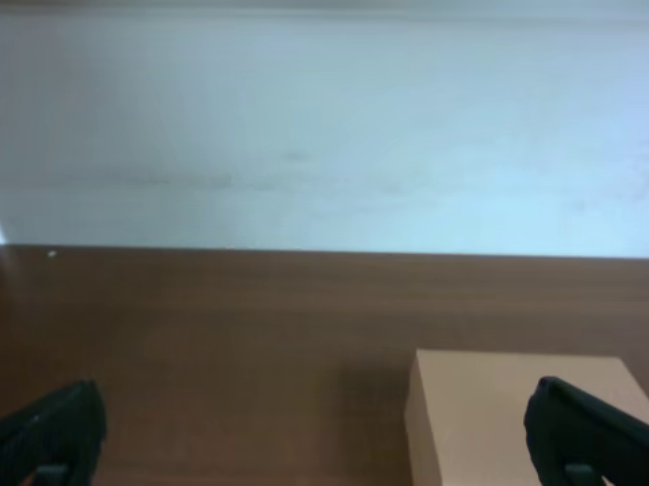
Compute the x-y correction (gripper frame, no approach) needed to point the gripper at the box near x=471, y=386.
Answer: 13.2 centimetres right, 21.3 centimetres down
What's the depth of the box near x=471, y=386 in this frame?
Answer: 39.0 centimetres
